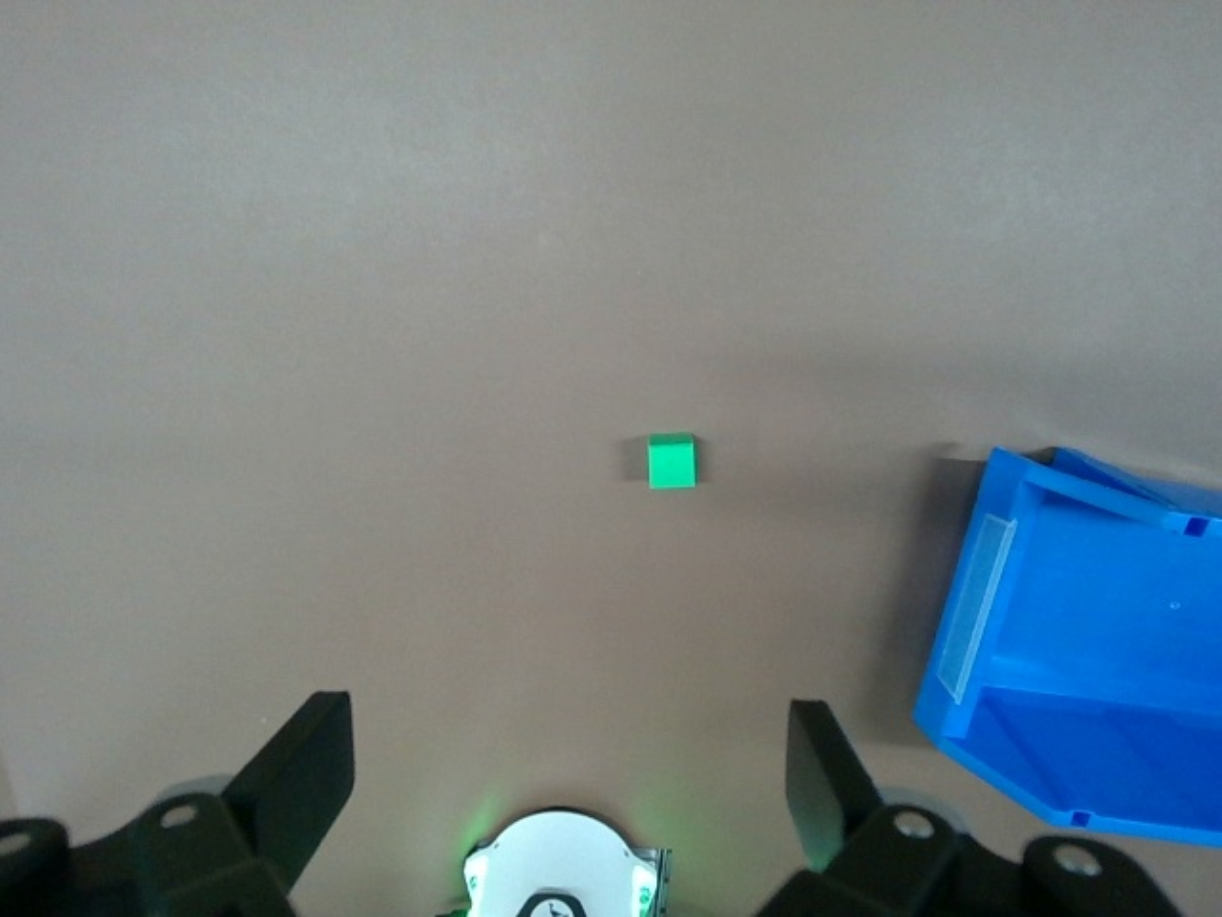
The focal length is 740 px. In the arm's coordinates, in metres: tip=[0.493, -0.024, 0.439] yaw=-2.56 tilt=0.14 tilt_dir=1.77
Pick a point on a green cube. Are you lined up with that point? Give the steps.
Green cube: at (673, 449)
Spot straight below the gripper: (631, 427)
Error right in the picture ≈ 0.032 m
Error up in the picture ≈ -0.013 m
Picture right, in the arm's axes = (cos(yaw), sin(yaw)) = (cos(-2.56), sin(-2.56)) = (-0.836, -0.549)
Picture up, in the arm's axes = (-sin(yaw), cos(yaw)) = (0.549, -0.836)
Move = error right · picture right + error up · picture up = 0.032 · (-0.836, -0.549) + (-0.013) · (0.549, -0.836) = (-0.034, -0.007) m
Goal = tip + move = (0.493, -0.024) + (-0.034, -0.007) = (0.459, -0.031) m
Length of the move = √((-0.034)² + (-0.007)²) = 0.035 m
Lined up (within 0.02 m)? 0.035 ≥ 0.02, so no
